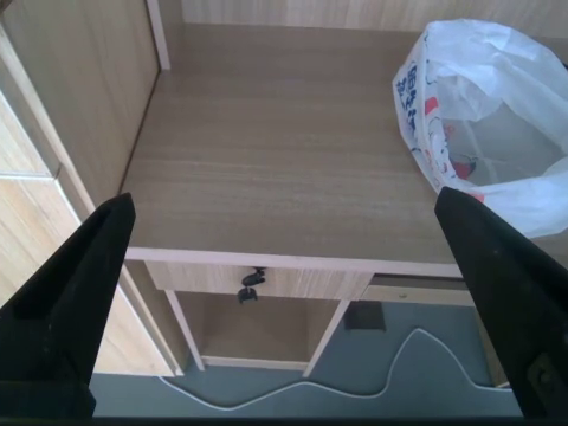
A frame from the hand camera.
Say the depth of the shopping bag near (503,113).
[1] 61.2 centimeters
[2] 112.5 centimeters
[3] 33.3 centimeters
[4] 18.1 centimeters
1
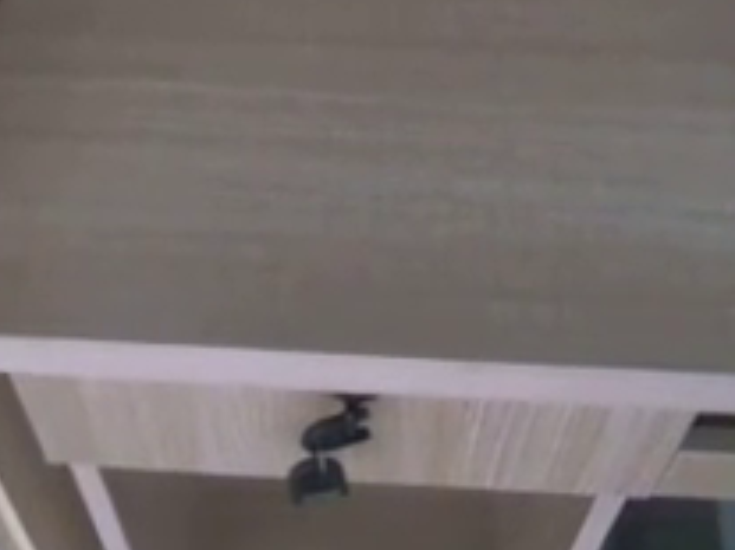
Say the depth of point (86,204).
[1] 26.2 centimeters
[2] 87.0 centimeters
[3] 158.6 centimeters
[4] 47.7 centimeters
4
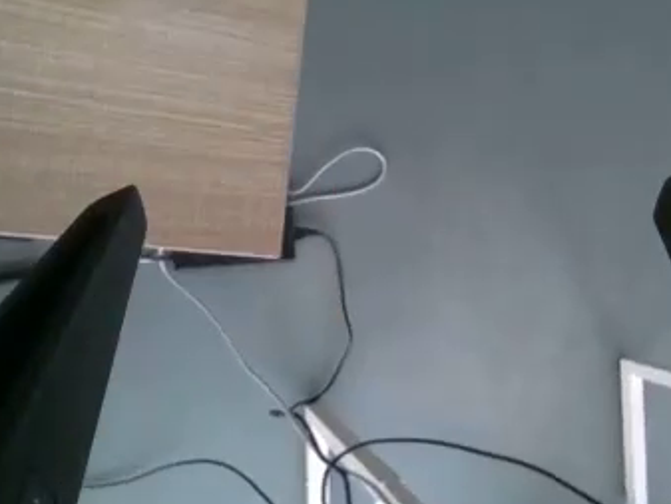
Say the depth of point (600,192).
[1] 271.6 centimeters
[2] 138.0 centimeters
2
